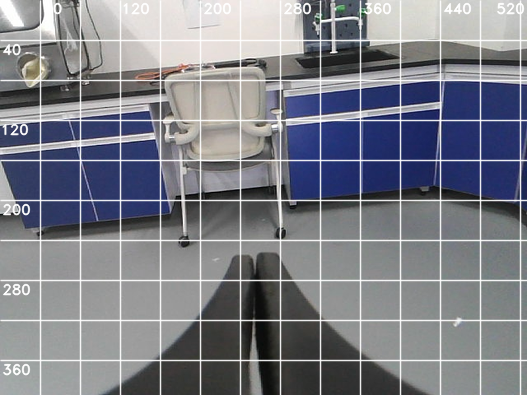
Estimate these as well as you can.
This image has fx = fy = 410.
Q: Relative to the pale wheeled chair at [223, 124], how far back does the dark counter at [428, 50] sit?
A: Approx. 0.39 m
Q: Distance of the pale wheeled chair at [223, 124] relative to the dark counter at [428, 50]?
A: Approx. 1.22 m
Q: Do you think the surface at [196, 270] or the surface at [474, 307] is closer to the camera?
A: The surface at [474, 307]
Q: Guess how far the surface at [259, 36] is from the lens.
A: Approx. 2.49 m
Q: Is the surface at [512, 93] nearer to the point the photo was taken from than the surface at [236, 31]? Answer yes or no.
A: Yes
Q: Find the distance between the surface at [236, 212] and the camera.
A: Approx. 2.28 m
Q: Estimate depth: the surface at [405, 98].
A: Approx. 2.01 m
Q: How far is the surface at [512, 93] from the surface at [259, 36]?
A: Approx. 1.39 m
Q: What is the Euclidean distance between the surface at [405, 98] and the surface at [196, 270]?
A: Approx. 1.30 m
